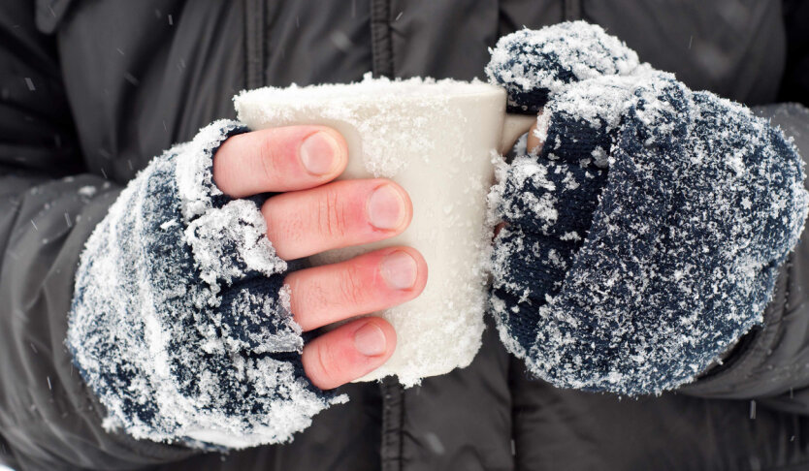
<question>depth of point (410, 393)
(in cm) Answer in JSON.</question>
<answer>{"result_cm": 26.7}</answer>
<question>How much distance separates the camera from the snow-covered glove at (189, 313) (cm)? Answer in JSON.</question>
<answer>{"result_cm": 18.7}</answer>
<question>How far away from the viewer does the white ceramic mug at (435, 183) sit (cm)? Answer in JSON.</question>
<answer>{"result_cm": 17.2}</answer>
<question>Please report the distance between the lens and point (289, 149). (in cm) Answer in JSON.</question>
<answer>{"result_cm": 16.8}</answer>
<question>At what distance from the camera does point (282, 363) appear (cm)? Answer in JSON.</question>
<answer>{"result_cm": 19.2}</answer>
